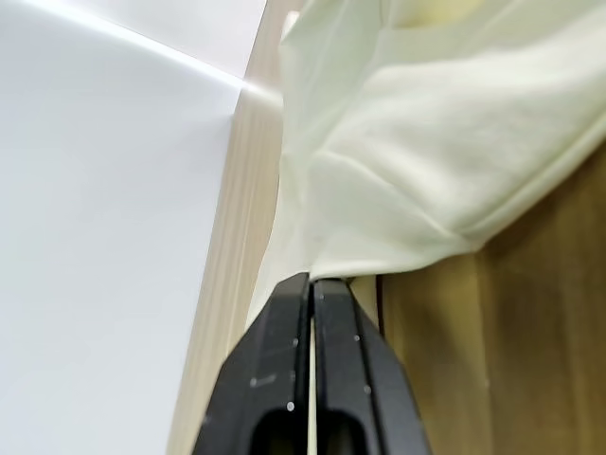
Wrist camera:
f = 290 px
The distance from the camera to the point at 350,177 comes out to 10 centimeters.
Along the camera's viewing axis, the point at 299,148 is 17 centimeters out.
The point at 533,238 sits 8 centimeters from the camera.
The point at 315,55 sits 17 centimeters from the camera.
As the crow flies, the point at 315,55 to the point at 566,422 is 19 centimeters.
